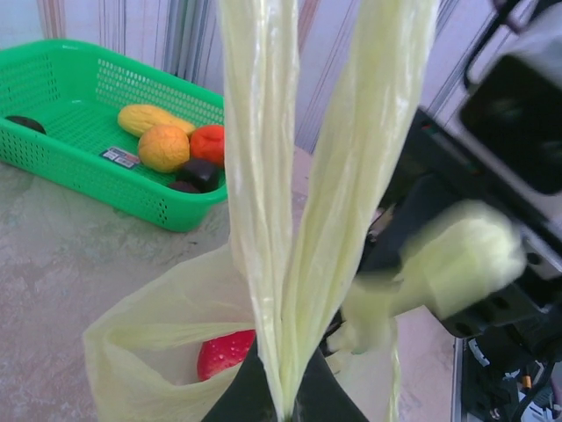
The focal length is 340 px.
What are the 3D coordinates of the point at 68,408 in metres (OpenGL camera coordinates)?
(-0.177, -0.168, -0.286)

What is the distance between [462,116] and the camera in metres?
0.124

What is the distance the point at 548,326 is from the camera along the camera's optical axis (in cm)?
38.1

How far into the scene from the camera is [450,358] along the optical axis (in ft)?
1.493

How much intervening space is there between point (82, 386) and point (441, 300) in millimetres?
319

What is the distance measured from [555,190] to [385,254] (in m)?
0.057

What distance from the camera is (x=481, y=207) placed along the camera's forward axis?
0.132 metres

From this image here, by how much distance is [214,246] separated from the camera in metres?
0.464

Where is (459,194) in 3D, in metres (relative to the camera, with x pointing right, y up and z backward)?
(0.072, 0.006, -0.134)

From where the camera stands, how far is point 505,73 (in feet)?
0.336

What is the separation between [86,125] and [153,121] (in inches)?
4.59

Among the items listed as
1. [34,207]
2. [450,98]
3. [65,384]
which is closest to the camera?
[65,384]

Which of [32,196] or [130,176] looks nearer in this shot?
[130,176]

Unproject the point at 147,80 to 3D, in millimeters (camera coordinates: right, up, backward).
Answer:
(-218, 214, -569)

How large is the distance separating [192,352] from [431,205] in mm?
299

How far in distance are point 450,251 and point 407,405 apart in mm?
353

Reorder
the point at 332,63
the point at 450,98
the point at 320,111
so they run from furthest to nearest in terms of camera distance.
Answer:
the point at 320,111 > the point at 332,63 > the point at 450,98

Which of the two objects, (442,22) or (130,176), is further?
(442,22)

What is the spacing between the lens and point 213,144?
524mm

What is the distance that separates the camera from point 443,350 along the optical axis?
0.461 metres

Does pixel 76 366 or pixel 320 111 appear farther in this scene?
pixel 320 111

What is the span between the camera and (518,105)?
4.06 inches

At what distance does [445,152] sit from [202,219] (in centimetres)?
37.2
